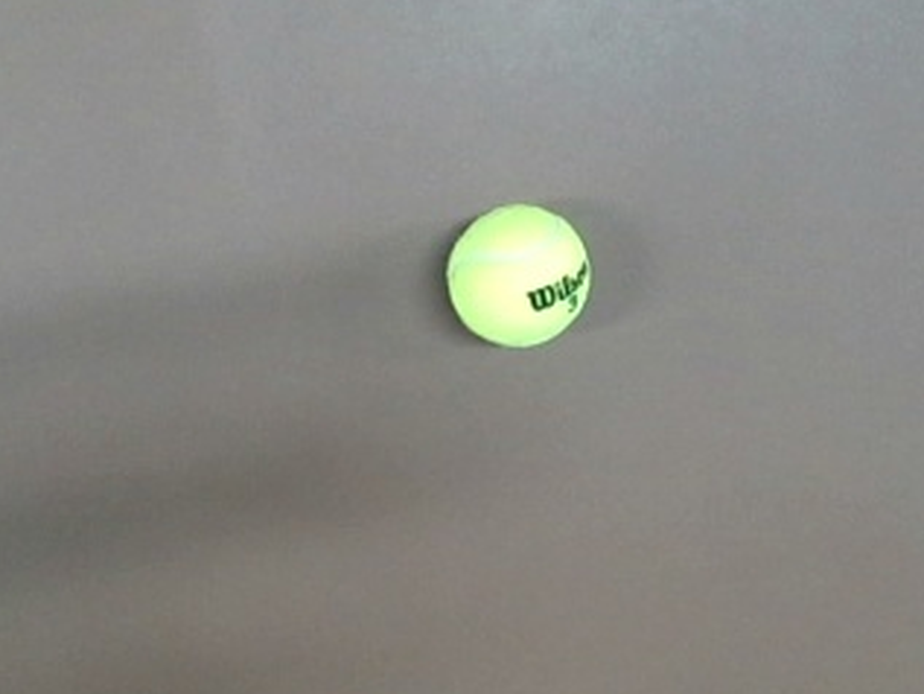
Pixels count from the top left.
From this vantage point, how far off is the Wilson ball at (520, 275)?
Answer: 52cm
need width of the Wilson ball at (520, 275)
Answer: 7cm
